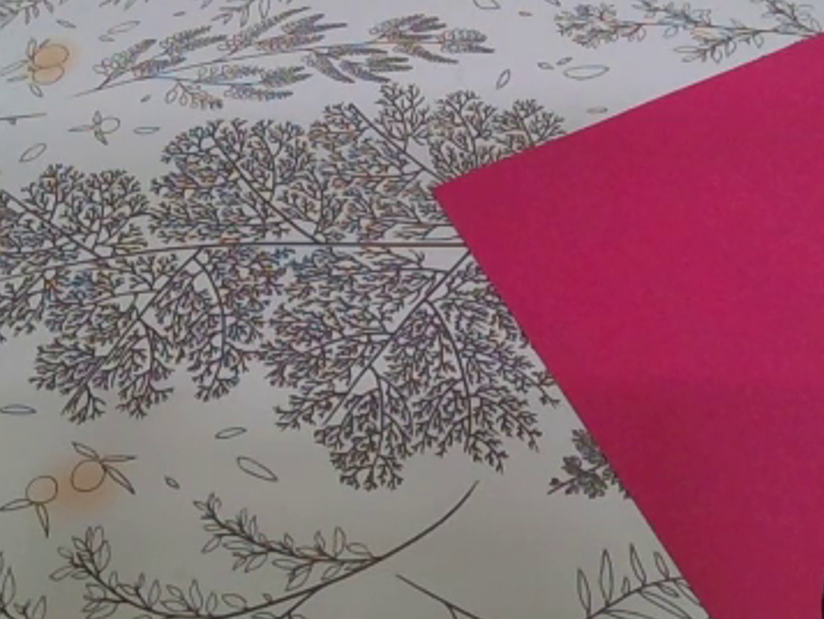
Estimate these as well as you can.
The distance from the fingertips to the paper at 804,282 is 131 mm.
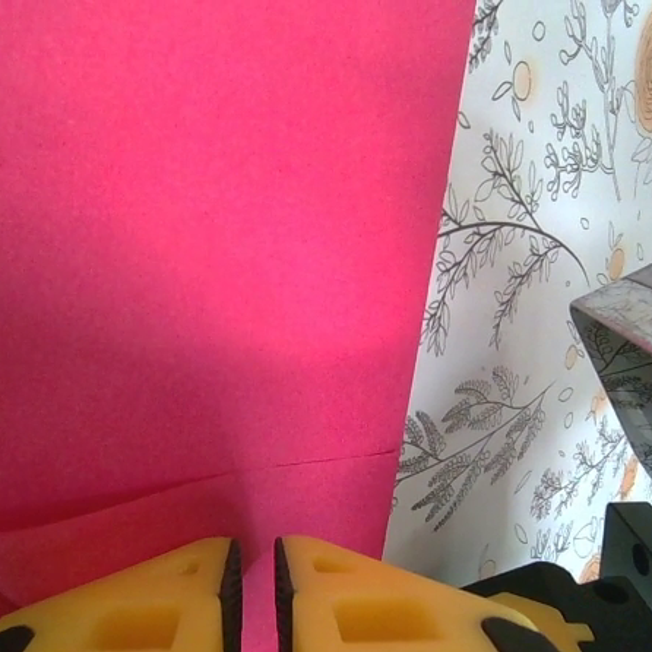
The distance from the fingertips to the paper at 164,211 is 57 mm.
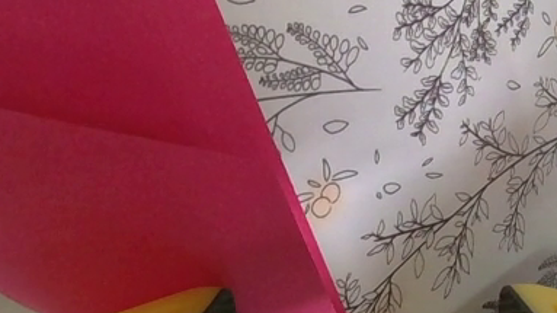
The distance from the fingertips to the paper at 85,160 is 52 mm.
